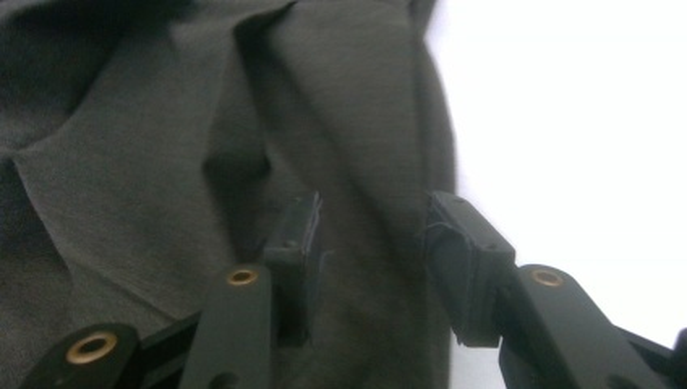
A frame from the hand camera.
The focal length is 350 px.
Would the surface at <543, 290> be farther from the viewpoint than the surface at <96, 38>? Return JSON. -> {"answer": false}
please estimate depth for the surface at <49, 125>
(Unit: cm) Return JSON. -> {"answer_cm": 19.8}
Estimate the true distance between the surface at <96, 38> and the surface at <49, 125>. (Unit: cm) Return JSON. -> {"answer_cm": 5.6}
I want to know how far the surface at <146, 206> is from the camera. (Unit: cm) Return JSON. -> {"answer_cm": 17.7}
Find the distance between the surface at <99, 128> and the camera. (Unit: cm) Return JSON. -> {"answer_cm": 19.1}
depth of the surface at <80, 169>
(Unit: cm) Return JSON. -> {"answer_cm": 18.6}
